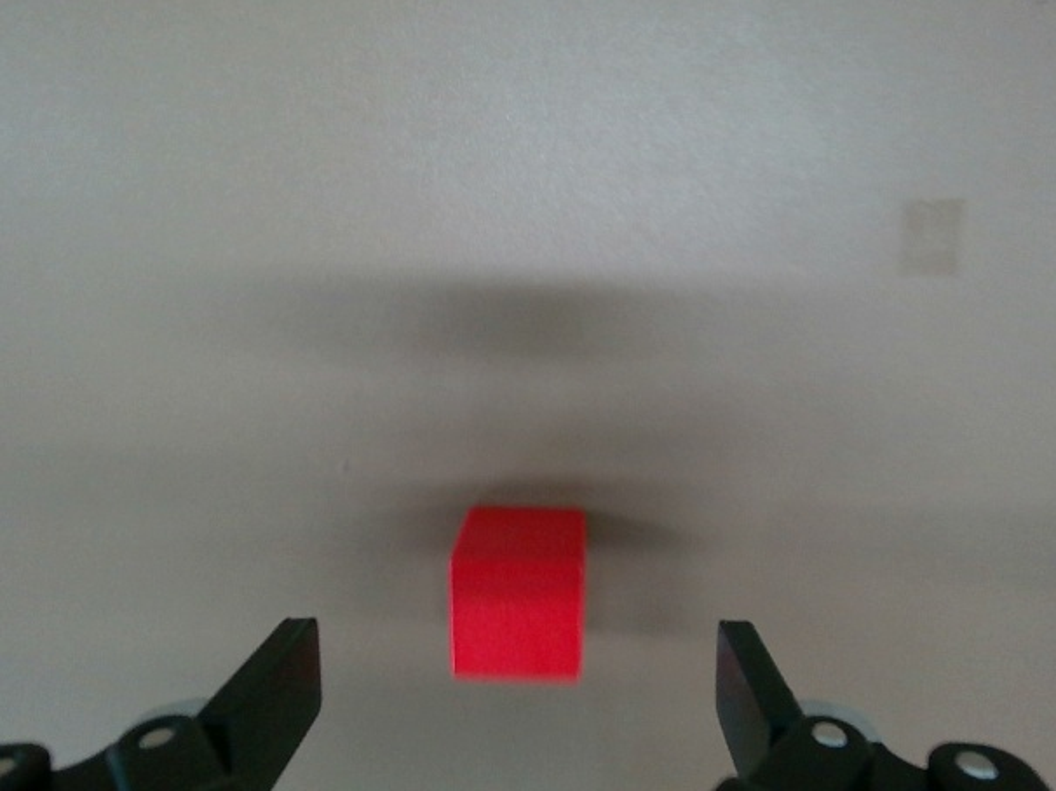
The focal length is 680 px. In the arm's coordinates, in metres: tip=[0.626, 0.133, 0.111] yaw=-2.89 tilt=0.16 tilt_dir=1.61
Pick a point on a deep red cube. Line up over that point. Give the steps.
Deep red cube: at (516, 565)
Spot straight below the gripper: (548, 458)
Gap right in the image ≈ -0.009 m
Gap up in the image ≈ -0.024 m
Image right, in the arm's axes = (cos(yaw), sin(yaw)) = (cos(-2.89), sin(-2.89)) = (-0.969, -0.249)
Image up, in the arm's axes = (-sin(yaw), cos(yaw)) = (0.249, -0.969)
Move = gap right × image right + gap up × image up = -0.009 × (-0.969, -0.249) + (-0.024) × (0.249, -0.969) = (0.003, 0.025) m
Target = tip + move = (0.626, 0.133) + (0.003, 0.025) = (0.629, 0.158) m
Distance to move = √(0.003² + 0.025²) = 0.025 m
Already lined up (within 0.02 m)? 0.025 ≥ 0.02, so no
